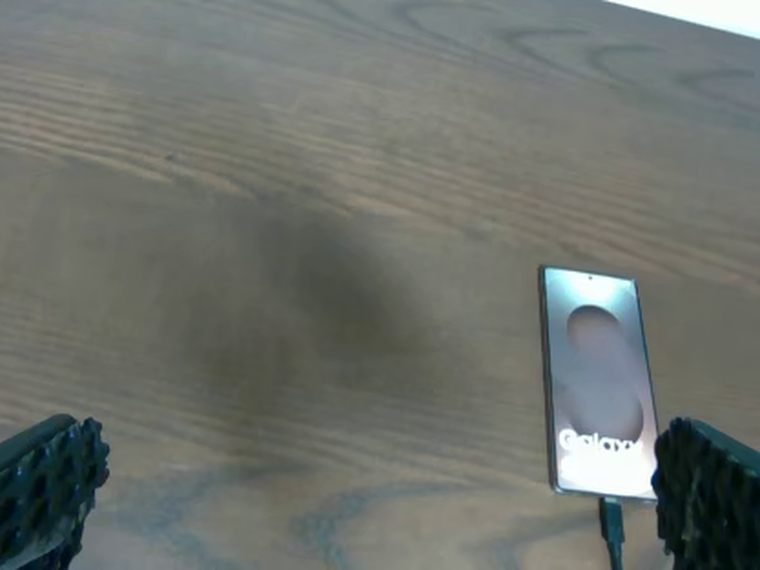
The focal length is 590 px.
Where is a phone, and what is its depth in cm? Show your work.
Position in the image: (600, 397)
Opposite edges: (594, 273), (605, 495)
Size in pixels = sqrt((605 - 594)^2 + (495 - 273)^2) = 222 px
True size ≈ 15.8 cm
Depth = focal length * true size / size in pixels = 590 * 15.8 / 222 = 42.0 cm
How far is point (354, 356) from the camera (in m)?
0.389
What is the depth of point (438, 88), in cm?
52.9
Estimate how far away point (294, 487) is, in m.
0.342
